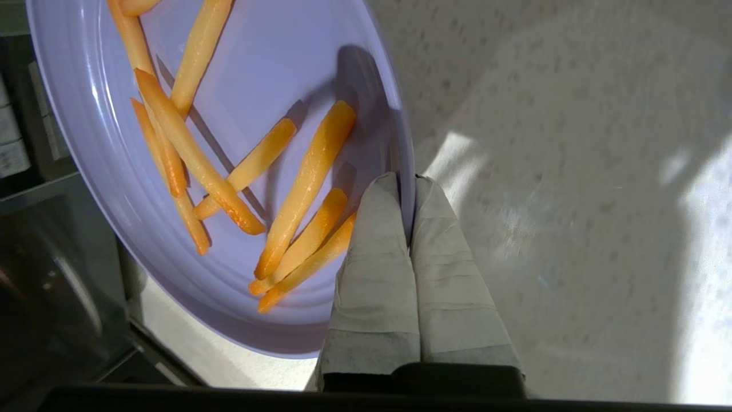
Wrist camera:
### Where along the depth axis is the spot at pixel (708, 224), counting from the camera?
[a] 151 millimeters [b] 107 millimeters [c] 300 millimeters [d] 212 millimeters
[a]

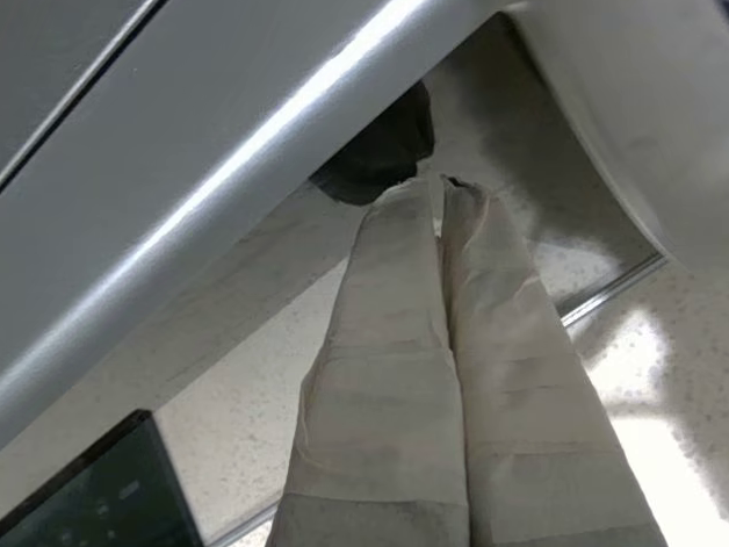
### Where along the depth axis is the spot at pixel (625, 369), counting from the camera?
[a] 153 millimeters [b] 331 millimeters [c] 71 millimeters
[b]

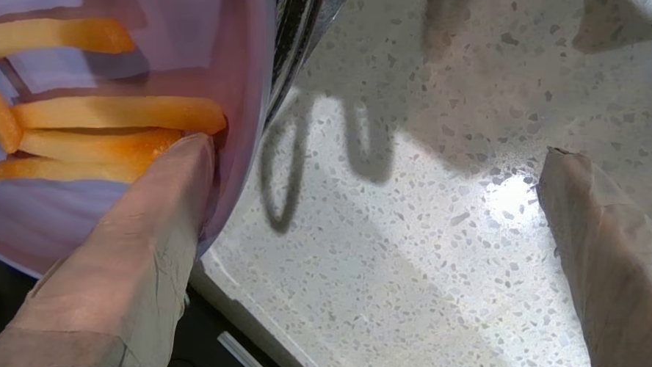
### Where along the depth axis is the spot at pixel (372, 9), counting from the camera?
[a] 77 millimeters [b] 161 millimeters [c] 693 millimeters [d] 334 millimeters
[b]

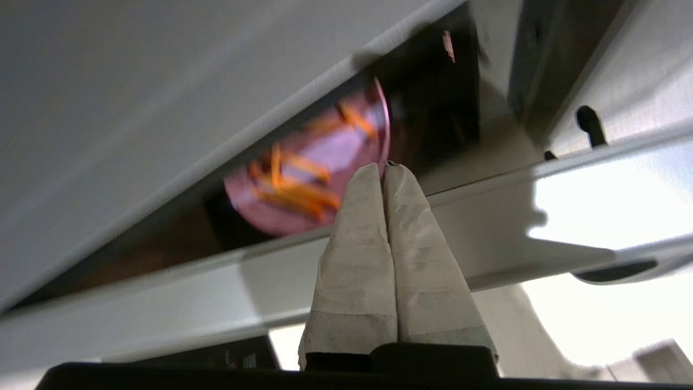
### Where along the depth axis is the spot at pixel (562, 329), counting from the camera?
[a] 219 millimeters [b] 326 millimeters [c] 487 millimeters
[b]

